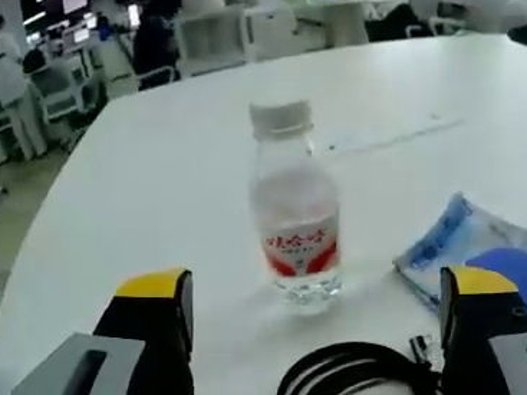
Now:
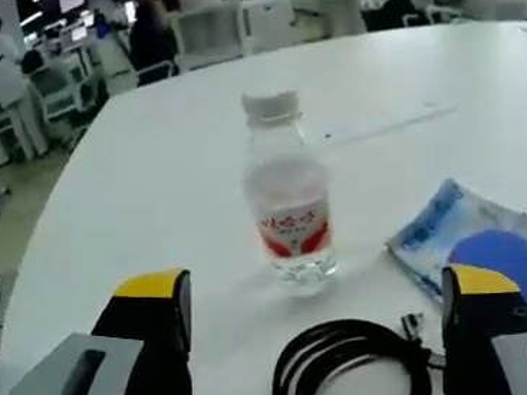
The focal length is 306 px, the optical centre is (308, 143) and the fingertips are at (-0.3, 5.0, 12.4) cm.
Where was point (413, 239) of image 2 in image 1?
[421, 257]
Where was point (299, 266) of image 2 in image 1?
[303, 286]
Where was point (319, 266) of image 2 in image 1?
[325, 286]
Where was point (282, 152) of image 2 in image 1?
[290, 165]
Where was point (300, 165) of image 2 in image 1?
[308, 179]
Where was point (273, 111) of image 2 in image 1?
[283, 122]
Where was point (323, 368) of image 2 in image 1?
[328, 391]
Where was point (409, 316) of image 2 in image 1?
[418, 338]
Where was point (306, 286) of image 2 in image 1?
[310, 305]
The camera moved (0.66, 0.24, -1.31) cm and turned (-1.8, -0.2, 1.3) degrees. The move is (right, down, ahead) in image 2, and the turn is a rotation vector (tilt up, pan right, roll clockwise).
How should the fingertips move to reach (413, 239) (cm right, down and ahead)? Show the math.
Same point in image 1: (421, 257)
Lens distortion: too large to triangulate
Depth by eye ≈ 25.9 cm
Right of the camera ≈ 9.6 cm
Down from the camera ≈ 8.8 cm
Offset = (right, down, depth) - fingertips = (9.6, 8.8, 25.9) - (-0.3, 5.0, 12.4) = (9.9, 3.8, 13.5) cm
Is that point where the fingertips would close? no
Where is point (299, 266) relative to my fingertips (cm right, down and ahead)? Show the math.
Same point in image 1: (303, 286)
Lens distortion: too large to triangulate
Depth by eye ≈ 21.1 cm
Right of the camera ≈ -0.7 cm
Down from the camera ≈ 9.0 cm
Offset = (right, down, depth) - fingertips = (-0.7, 9.0, 21.1) - (-0.3, 5.0, 12.4) = (-0.4, 4.0, 8.7) cm
Is that point where the fingertips would close? no
